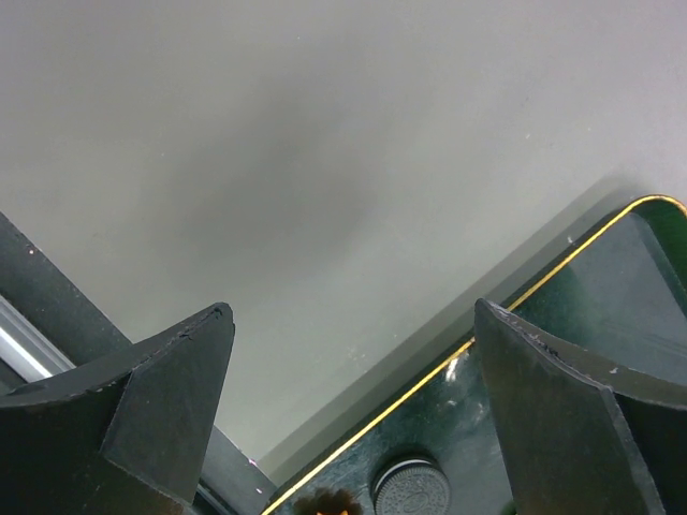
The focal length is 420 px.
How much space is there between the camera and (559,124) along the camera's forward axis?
24.2cm

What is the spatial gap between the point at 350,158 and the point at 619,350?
0.21m

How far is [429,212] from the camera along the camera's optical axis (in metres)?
0.23

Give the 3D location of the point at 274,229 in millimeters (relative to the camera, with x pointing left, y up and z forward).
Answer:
(39, 15, 218)

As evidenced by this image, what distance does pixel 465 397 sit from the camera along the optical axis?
0.25 meters

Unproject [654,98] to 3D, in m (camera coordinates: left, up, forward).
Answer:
(-0.185, 0.097, 0.252)

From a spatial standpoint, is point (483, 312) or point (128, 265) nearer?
point (483, 312)

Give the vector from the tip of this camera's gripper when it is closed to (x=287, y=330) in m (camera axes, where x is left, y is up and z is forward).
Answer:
(0.034, -0.020, 0.077)

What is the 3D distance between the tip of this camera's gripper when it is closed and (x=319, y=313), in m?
0.08

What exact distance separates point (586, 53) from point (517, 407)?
0.739 ft

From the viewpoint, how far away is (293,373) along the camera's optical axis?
22.9 cm

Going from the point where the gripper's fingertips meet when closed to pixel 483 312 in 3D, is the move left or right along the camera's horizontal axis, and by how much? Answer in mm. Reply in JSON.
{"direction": "right", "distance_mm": 43}

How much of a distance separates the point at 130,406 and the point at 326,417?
6.60 inches

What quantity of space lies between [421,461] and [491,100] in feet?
0.69

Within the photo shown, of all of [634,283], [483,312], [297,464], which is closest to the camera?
[483,312]

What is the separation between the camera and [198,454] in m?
0.12

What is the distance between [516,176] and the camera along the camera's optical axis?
24.0cm

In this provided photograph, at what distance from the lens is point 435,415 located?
24.7 cm

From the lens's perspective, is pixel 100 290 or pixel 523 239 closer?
pixel 100 290

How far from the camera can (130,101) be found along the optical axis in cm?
19.8

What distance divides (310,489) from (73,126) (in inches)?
8.89

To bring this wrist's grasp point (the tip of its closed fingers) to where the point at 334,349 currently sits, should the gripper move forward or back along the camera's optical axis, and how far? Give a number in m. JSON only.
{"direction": "forward", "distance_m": 0.083}

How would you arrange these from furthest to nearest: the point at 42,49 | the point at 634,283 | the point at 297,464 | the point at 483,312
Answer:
1. the point at 634,283
2. the point at 297,464
3. the point at 42,49
4. the point at 483,312

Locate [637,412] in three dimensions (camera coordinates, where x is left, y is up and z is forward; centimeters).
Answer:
(-4.3, -2.3, 6.2)

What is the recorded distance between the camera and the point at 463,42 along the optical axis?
0.23 metres

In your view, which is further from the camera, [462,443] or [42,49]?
[462,443]

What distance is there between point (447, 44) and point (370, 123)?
0.198 feet
